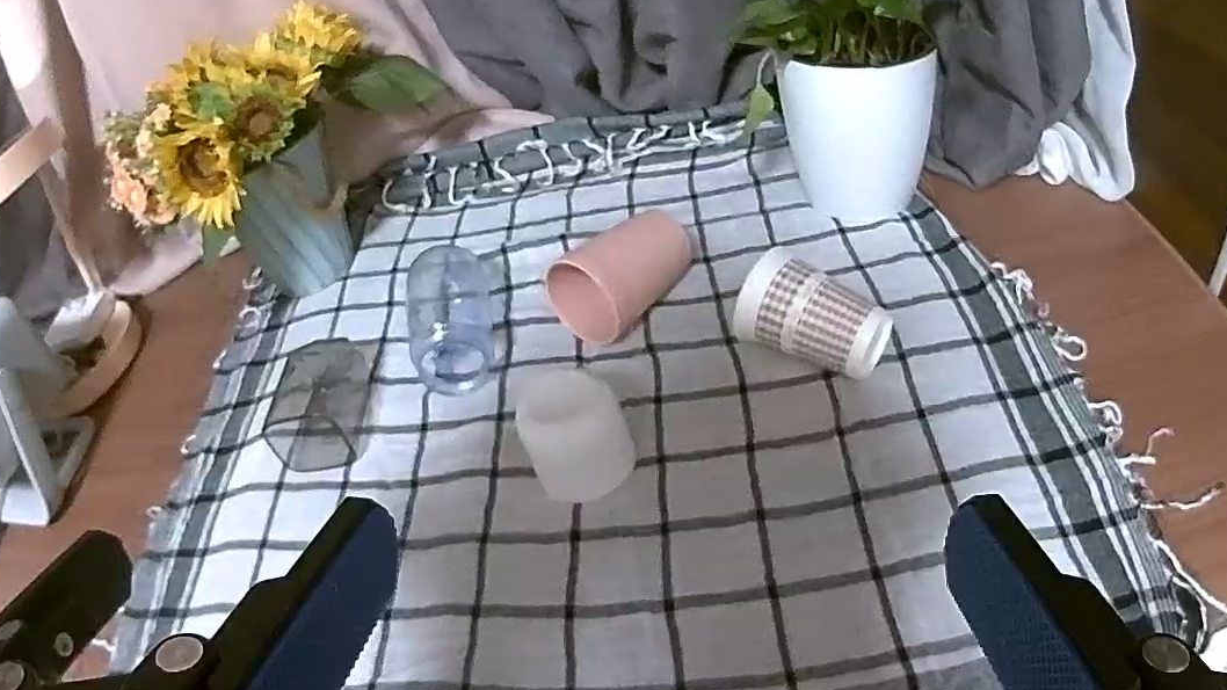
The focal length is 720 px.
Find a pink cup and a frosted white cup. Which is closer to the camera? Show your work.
Pink cup: at (611, 277), depth ~ 51.4 cm
Frosted white cup: at (573, 429), depth ~ 41.0 cm
Compare the depths: 41.0 < 51.4
Closer to the camera: frosted white cup
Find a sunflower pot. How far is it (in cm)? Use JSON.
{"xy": [289, 225], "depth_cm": 61.8}
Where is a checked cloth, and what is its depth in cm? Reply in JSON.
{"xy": [740, 633], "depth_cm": 35.4}
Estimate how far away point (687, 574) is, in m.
0.388
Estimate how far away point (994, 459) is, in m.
0.408
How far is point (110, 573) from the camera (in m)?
0.117
